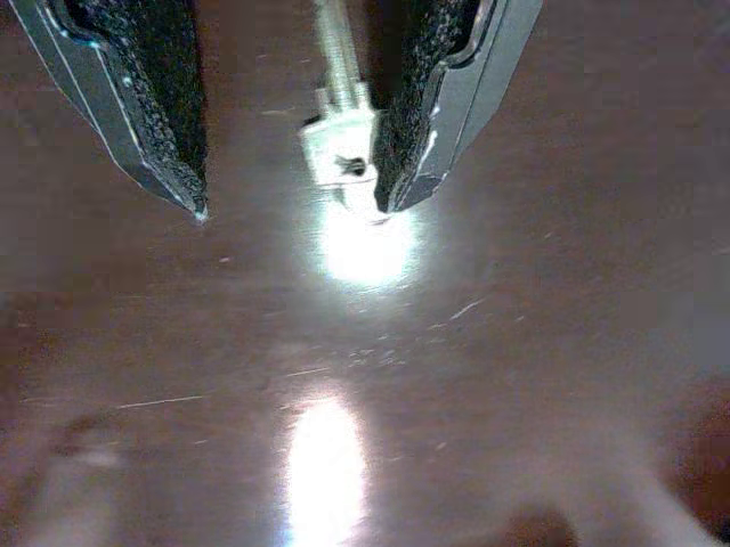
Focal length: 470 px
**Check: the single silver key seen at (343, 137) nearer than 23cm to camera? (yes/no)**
yes

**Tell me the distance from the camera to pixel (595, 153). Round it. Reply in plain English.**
Pixel (595, 153) is at a depth of 12cm.

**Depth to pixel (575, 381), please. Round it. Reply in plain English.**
The image puts pixel (575, 381) at a depth of 19cm.

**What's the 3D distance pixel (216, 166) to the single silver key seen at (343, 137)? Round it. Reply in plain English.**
The 3D distance between pixel (216, 166) and the single silver key seen at (343, 137) comes to 3cm.

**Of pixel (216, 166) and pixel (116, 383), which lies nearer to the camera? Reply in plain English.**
Measured from the camera, the closer of pixel (216, 166) and pixel (116, 383) is pixel (216, 166).

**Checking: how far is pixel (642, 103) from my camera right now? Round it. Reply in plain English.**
The depth of pixel (642, 103) is 12cm.

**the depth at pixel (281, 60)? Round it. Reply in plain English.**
The range from the camera to pixel (281, 60) is 10cm.

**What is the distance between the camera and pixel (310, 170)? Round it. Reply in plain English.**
The scene depth at pixel (310, 170) is 12cm.

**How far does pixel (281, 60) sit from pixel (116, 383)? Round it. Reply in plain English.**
The segment joining pixel (116, 383) and pixel (281, 60) has a length of 12cm.

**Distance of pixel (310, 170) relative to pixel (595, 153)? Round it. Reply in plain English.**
Straight-line distance, pixel (595, 153) to pixel (310, 170): 8cm.

